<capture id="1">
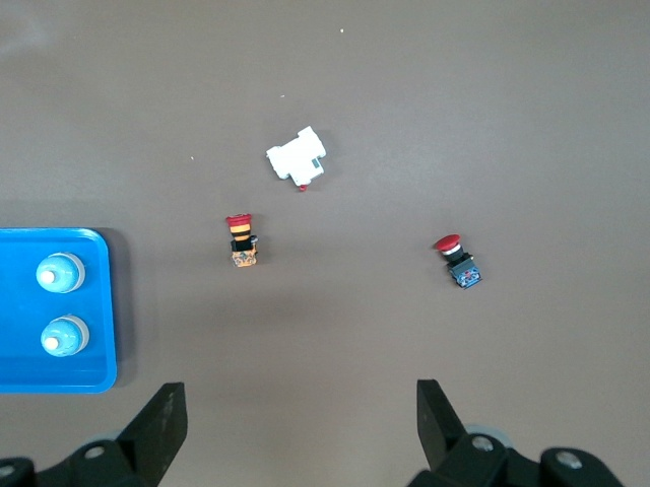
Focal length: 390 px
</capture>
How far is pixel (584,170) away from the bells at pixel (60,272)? Around 80.4 centimetres, point to point.
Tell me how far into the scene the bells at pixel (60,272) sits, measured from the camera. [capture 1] 58.7 centimetres from the camera.
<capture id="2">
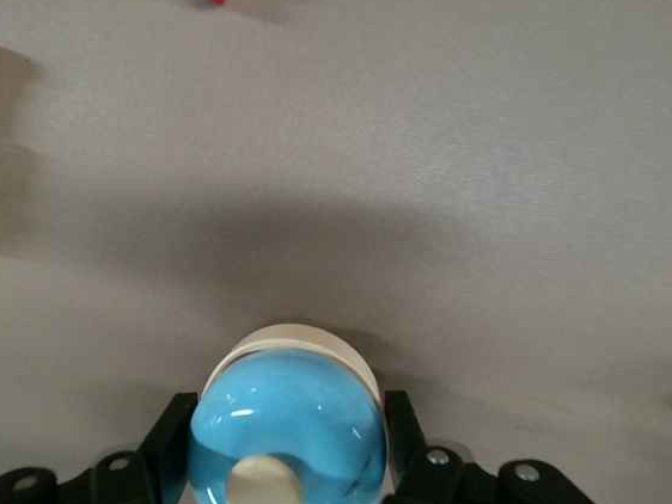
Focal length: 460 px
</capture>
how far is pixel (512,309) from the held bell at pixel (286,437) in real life ~9.2 centimetres
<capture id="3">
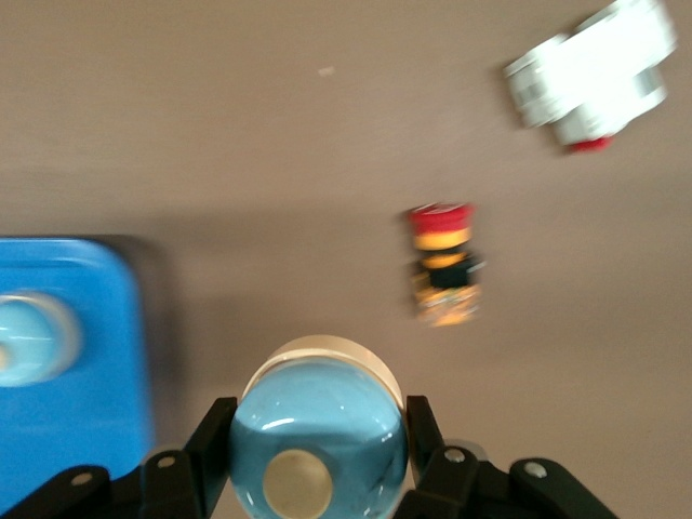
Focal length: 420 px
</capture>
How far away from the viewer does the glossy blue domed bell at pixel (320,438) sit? Close to 11.8 centimetres.
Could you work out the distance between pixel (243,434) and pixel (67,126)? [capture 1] Somewhere around 56.5 centimetres.
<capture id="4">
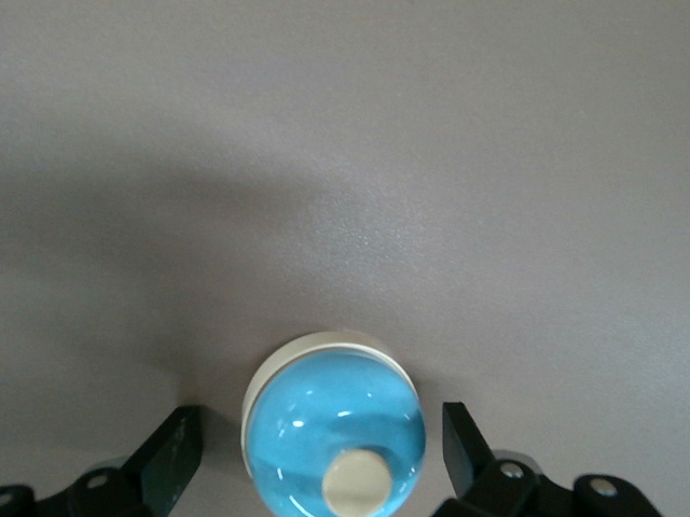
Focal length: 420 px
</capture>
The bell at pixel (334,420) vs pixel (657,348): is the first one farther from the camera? No
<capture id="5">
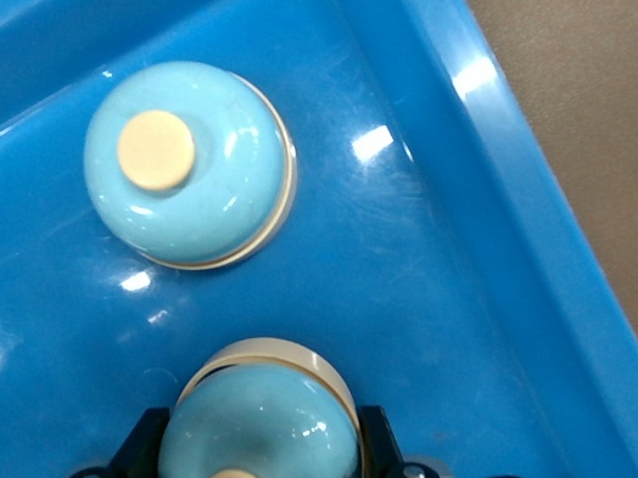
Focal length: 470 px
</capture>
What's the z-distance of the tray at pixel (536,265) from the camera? 12.5 centimetres, roughly.
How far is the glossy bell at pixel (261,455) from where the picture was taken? About 11.8 centimetres from the camera.
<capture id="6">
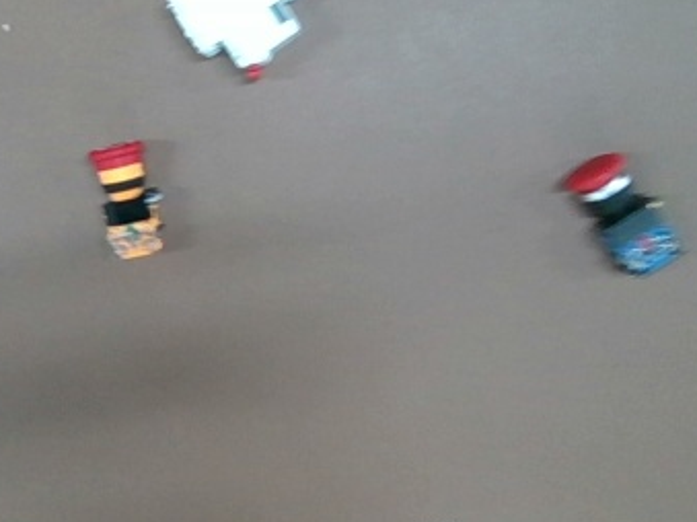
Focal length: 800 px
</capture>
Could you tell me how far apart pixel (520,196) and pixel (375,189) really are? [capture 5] I'd say 4.6 centimetres.
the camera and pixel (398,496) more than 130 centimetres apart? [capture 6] No
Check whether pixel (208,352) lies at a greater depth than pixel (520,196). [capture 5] Yes
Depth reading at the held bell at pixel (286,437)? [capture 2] Roughly 11.9 centimetres from the viewpoint.
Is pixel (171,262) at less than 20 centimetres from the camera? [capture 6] No
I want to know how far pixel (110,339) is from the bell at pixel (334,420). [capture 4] 7.6 centimetres or so.
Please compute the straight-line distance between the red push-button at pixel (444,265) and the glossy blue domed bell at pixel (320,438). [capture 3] Straight line: 17.5 centimetres.
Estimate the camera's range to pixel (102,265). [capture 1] 59.0 centimetres from the camera.
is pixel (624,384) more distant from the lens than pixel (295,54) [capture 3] Yes
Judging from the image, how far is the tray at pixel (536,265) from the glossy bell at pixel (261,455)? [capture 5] They're about 8.6 centimetres apart.
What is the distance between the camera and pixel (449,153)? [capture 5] I'd estimate 13.9 centimetres.
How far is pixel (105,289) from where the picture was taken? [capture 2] Its depth is about 17.6 centimetres.
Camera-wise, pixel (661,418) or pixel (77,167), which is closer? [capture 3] Should be pixel (77,167).
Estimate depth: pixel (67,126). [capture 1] Estimated at 59.9 centimetres.
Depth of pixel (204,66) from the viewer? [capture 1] I'd say 58.3 centimetres.
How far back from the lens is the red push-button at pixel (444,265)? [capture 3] Maybe 27.1 centimetres.
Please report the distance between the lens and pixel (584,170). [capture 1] About 58.5 centimetres from the camera.
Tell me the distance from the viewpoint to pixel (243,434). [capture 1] Depth: 65.1 centimetres.
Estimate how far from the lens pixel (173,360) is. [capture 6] Maybe 56.8 centimetres.
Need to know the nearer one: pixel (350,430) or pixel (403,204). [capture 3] Pixel (350,430), by the look of it.
